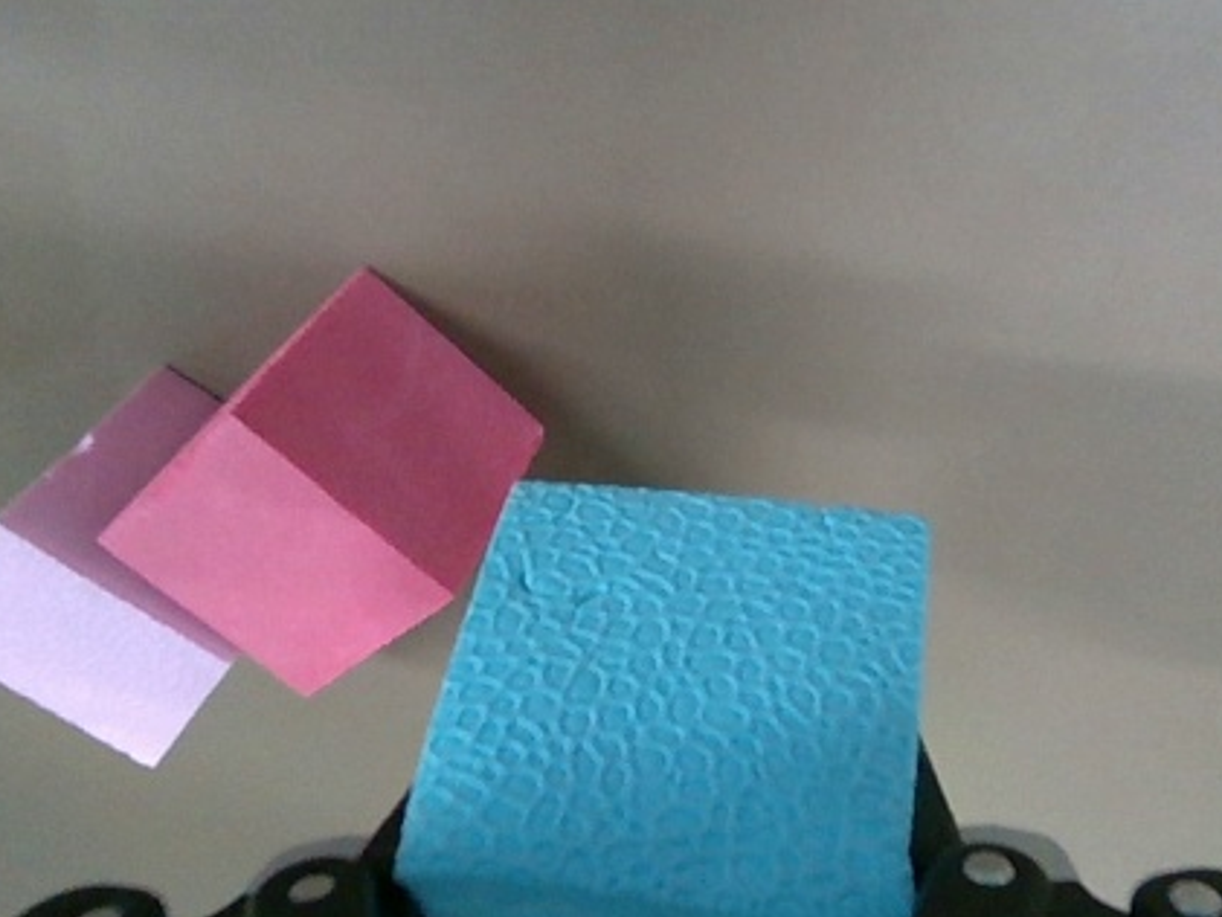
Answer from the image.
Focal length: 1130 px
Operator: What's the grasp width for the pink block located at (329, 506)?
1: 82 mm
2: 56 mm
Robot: 1: 82 mm
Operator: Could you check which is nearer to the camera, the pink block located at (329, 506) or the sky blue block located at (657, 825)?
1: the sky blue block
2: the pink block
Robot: 1: the sky blue block
